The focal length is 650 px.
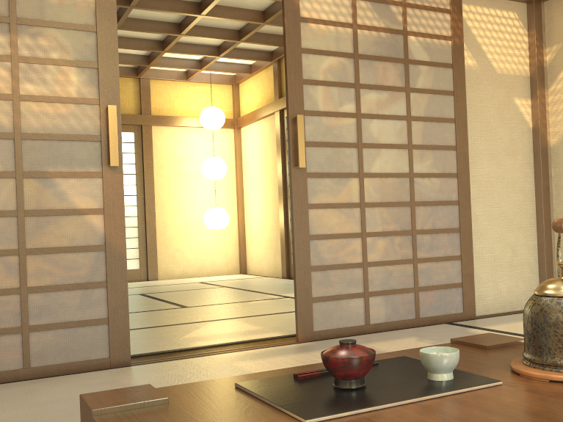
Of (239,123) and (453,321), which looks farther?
(239,123)

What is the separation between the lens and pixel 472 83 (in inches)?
175

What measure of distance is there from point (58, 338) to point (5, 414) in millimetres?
719

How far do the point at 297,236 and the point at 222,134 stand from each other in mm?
6474

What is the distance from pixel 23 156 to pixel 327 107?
5.50ft

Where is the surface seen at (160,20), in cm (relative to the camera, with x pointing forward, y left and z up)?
(740, 135, 212)

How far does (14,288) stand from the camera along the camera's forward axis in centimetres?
308

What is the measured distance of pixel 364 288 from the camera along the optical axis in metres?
3.89

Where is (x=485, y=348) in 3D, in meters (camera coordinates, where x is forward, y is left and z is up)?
(1.47, -0.47, -0.32)

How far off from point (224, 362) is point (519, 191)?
2.59 meters

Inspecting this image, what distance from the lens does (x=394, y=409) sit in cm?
103

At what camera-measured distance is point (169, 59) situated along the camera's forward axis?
351 inches

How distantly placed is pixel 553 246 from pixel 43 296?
3.45 metres

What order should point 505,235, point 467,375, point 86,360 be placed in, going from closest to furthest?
point 467,375
point 86,360
point 505,235

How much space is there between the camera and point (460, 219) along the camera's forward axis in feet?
13.9

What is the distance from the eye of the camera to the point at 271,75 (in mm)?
8943

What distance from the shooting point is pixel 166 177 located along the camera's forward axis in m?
9.57

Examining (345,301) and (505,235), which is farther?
(505,235)

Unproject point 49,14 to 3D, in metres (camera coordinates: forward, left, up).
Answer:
(3.21, 1.11, 0.94)

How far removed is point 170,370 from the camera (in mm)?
3063

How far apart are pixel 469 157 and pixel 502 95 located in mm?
555

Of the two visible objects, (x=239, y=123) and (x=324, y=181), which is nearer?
(x=324, y=181)

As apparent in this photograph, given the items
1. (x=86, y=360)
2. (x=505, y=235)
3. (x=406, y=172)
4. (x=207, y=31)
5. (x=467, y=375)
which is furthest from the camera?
(x=207, y=31)
